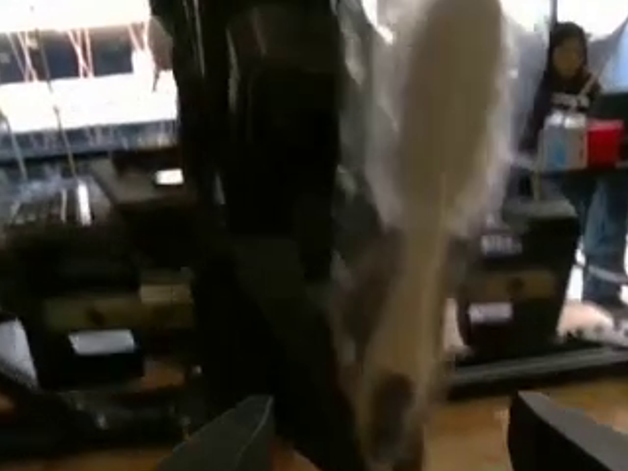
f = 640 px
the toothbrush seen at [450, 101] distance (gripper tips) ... 52 millimeters
